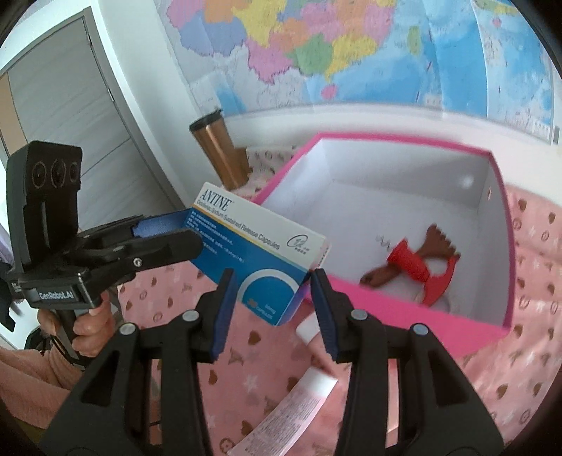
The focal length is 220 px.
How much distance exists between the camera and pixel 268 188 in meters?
0.286

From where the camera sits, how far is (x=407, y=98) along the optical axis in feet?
0.788

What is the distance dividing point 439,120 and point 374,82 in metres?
0.116

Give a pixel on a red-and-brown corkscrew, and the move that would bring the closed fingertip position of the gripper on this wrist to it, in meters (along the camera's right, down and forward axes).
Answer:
(418, 270), offset (0.160, 0.018, 0.067)

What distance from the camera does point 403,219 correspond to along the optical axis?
283 mm

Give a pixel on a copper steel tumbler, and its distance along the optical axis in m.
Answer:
[219,154], 0.477 m

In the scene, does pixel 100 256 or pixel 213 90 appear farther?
pixel 213 90

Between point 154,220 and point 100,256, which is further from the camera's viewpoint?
point 154,220

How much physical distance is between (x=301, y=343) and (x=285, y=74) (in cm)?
45.0

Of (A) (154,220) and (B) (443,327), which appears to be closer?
(B) (443,327)

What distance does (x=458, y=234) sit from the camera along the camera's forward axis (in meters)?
0.220

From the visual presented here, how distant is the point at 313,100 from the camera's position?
362 mm

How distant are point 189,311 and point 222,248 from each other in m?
0.067

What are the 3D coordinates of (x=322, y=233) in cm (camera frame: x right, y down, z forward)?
(7.7, 1.9, 32.7)

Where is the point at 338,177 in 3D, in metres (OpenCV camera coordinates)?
(0.125, -0.082, 0.392)

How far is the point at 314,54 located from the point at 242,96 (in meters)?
0.242

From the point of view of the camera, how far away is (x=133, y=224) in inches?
6.30

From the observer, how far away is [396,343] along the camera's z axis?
6.1 centimetres

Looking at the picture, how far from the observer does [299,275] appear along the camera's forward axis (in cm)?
11.6
